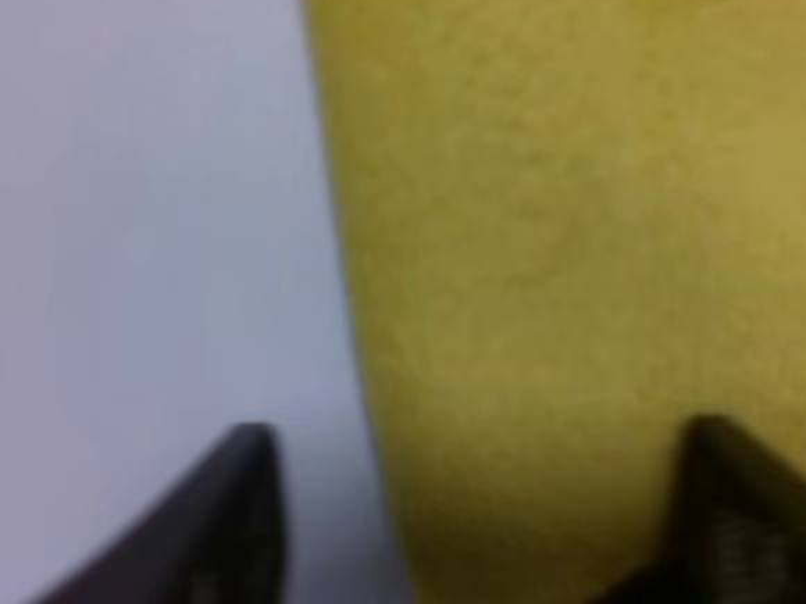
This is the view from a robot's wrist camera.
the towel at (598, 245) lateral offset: Right by 1.4 cm
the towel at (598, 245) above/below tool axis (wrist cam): Up by 3.9 cm
